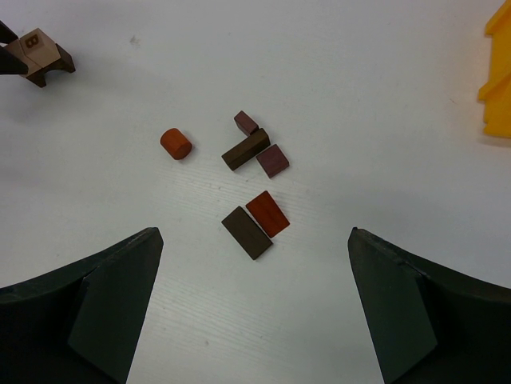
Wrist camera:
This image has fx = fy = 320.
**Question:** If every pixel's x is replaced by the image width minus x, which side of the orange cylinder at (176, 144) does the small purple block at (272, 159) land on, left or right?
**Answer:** Left

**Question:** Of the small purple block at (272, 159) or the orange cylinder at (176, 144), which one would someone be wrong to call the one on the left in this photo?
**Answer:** The small purple block

